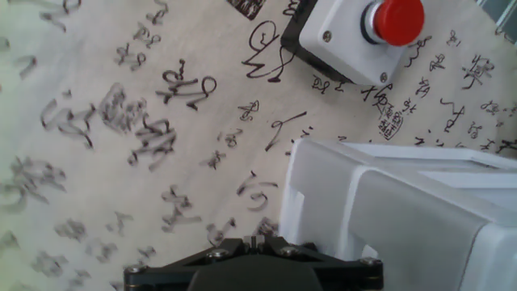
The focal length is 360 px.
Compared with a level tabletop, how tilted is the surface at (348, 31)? 2 degrees
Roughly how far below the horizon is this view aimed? 64 degrees
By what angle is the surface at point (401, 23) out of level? 3 degrees
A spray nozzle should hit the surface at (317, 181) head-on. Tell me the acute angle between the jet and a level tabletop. 4 degrees
